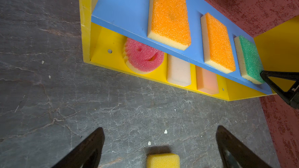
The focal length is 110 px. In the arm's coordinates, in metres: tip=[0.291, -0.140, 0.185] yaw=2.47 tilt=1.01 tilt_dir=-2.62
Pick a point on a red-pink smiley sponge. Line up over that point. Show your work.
Red-pink smiley sponge: at (145, 57)
Where the gripper would land: (114, 129)
Gap right in the image: about 0.036 m
Gap up in the image: about 0.142 m
Image right, in the arm's axes = (cos(yaw), sin(yaw)) = (cos(2.47), sin(2.47)) = (-0.783, 0.622)
Image up, in the arm's axes = (-sin(yaw), cos(yaw)) = (-0.622, -0.783)
Move = gap right * image right + gap up * image up = 0.036 * (-0.783, 0.622) + 0.142 * (-0.622, -0.783) = (-0.117, -0.089) m
Goal = tip + move = (0.291, -0.140) + (-0.117, -0.089) = (0.174, -0.229) m
Distance to move = sqrt((-0.117)^2 + (-0.089)^2) = 0.147 m
Lined up before moving (within 0.02 m)? 0.147 >= 0.02, so no
